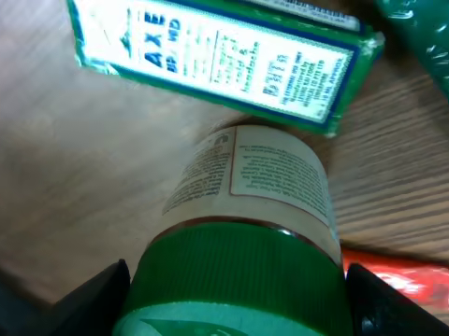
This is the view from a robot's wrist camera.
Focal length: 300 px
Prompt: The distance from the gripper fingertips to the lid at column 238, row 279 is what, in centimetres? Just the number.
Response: 3.3

